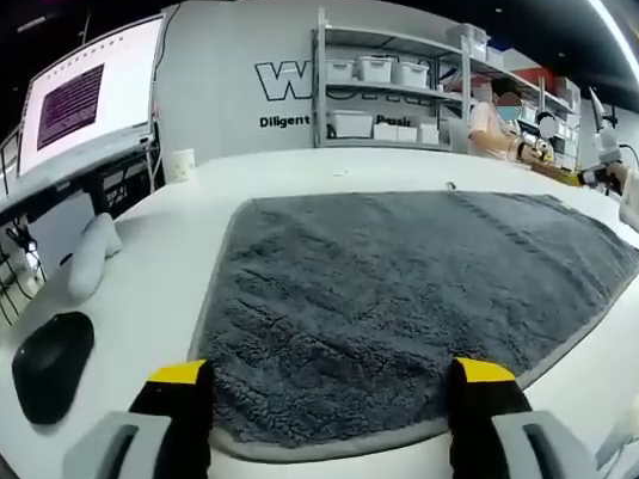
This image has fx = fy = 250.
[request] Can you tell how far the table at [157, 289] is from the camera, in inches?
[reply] approx. 7.0 in
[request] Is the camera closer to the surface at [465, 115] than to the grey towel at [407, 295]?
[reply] no
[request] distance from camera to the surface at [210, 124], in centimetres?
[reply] approx. 230.5 cm
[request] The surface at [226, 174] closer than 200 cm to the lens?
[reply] yes
